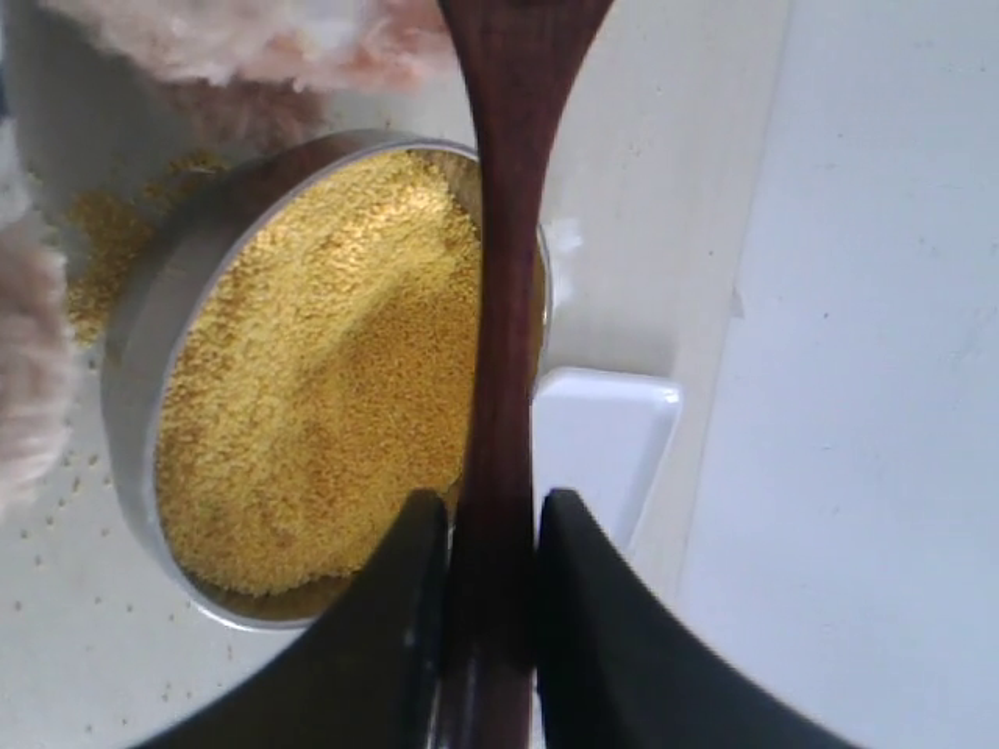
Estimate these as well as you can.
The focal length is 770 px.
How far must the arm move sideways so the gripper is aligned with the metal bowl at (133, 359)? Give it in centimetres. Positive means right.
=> -7.6
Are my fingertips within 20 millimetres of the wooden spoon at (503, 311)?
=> nope
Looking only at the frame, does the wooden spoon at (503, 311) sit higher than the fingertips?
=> yep
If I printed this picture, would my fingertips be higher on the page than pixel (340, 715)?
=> yep
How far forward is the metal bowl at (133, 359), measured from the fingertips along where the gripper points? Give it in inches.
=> 2.1
